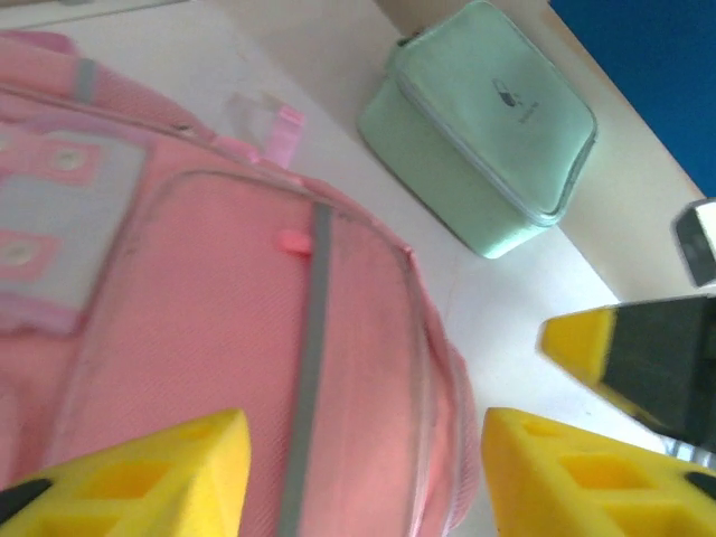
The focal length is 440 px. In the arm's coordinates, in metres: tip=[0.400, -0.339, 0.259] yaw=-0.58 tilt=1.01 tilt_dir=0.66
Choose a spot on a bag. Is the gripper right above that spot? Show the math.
Bag: pixel (476, 122)
Spot straight below the gripper: (239, 464)
Error right in the image ≈ 0.195 m
Error up in the image ≈ 0.306 m
Image right, in the arm's axes = (cos(yaw), sin(yaw)) = (cos(-0.58), sin(-0.58)) = (0.836, -0.548)
Image up, in the arm's axes = (-sin(yaw), cos(yaw)) = (0.548, 0.836)
Move = error right × image right + error up × image up = 0.195 × (0.836, -0.548) + 0.306 × (0.548, 0.836) = (0.331, 0.149) m
Target = tip + move = (0.400, -0.339) + (0.331, 0.149) = (0.731, -0.190) m
Length of the move = √(0.331² + 0.149²) = 0.363 m
Lined up (within 0.02 m)? 0.363 ≥ 0.02, so no
